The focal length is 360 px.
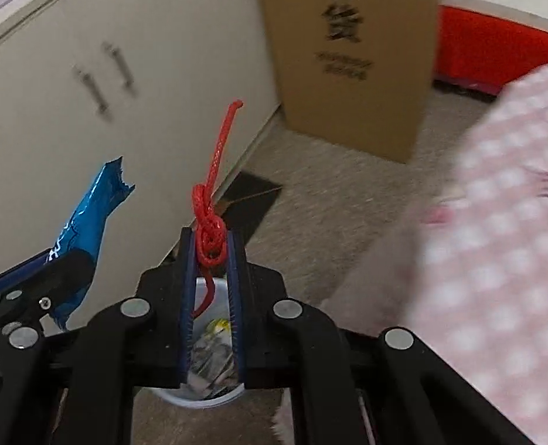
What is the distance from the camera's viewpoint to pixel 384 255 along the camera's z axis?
10.57 inches

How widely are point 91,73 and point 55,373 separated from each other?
56.5 centimetres

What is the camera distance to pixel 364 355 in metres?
0.080

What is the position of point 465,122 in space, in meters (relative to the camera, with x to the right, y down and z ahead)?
(0.672, -0.303, 1.091)

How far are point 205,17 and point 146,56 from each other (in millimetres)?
186

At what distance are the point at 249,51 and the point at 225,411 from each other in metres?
0.897

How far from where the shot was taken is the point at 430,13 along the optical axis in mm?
631

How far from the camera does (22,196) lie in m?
0.468

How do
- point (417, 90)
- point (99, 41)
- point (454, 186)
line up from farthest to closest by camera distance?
1. point (417, 90)
2. point (99, 41)
3. point (454, 186)

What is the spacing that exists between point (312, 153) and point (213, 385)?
28.67 inches

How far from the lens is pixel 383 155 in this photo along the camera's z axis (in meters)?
1.068

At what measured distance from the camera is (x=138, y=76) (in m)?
0.589

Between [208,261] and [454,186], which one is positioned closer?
[208,261]

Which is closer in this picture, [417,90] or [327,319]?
[327,319]

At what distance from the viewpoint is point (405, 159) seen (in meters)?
1.035

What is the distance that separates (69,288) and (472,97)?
1389 mm

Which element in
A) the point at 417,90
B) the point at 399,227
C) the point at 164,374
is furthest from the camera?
the point at 417,90

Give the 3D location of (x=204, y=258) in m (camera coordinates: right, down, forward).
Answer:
(-0.022, 0.012, 0.113)

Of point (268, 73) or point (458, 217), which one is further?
point (268, 73)

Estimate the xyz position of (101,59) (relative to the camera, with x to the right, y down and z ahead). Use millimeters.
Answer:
(-281, -262, 500)

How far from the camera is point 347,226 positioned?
967 mm

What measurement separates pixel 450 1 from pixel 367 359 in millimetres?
1173

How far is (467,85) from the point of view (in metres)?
1.075
